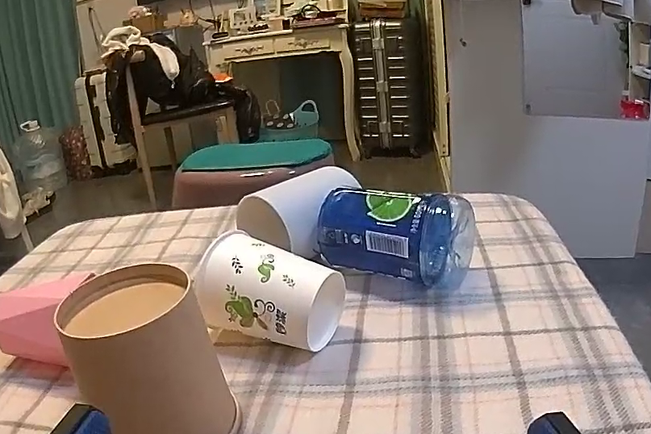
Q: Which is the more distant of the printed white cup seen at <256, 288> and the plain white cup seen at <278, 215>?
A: plain white cup
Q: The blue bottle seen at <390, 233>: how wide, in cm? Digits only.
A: 6.2
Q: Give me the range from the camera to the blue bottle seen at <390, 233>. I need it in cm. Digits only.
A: 35.7
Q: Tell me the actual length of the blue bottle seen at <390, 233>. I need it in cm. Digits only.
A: 12.1
